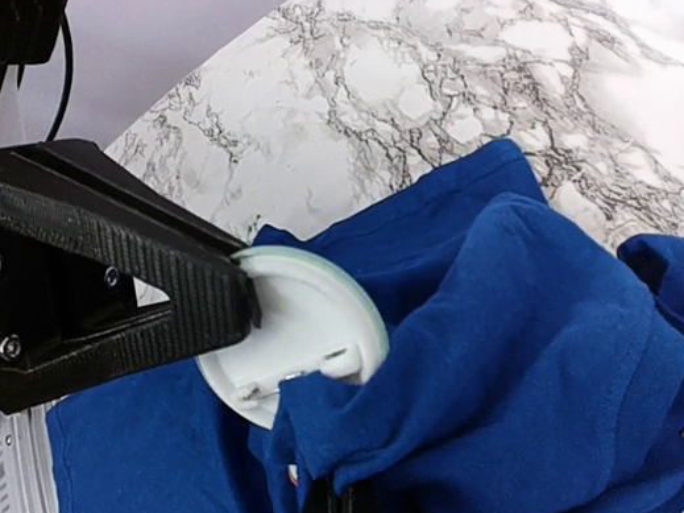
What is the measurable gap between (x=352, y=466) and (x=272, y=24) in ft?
1.457

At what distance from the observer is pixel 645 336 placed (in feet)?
0.358

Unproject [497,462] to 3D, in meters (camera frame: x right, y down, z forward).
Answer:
(0.037, 0.048, 0.095)

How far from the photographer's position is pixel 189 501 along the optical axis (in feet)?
0.729

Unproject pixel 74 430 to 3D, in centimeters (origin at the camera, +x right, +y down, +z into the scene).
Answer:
(-20.0, 13.0, 28.2)

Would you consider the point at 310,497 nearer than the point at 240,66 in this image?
Yes

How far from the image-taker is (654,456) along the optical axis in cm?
12.2

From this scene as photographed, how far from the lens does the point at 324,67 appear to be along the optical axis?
348 mm

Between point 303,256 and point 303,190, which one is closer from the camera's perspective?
point 303,256

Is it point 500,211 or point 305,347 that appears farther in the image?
point 500,211

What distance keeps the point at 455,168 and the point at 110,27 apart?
1.395 feet

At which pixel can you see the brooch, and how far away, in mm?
[310, 329], 87 mm

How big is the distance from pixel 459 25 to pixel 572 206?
0.180 m

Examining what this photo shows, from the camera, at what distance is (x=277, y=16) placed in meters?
0.425

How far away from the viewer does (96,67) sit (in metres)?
0.443

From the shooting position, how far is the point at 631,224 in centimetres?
19.8

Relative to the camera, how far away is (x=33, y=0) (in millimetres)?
87

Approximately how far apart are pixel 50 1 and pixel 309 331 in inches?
4.35
